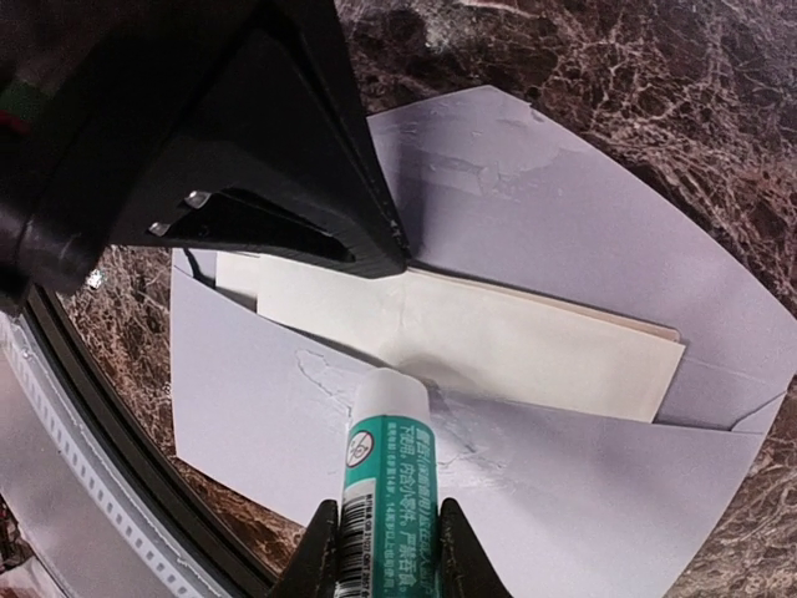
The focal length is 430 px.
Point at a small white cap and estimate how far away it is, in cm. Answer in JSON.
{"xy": [386, 393], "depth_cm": 11.1}
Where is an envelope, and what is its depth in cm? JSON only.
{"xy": [585, 505], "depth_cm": 11.9}
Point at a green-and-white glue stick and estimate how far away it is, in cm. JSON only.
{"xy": [389, 520], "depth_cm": 8.1}
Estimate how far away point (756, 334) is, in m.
0.09
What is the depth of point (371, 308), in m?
0.13
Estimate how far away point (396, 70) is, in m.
0.11
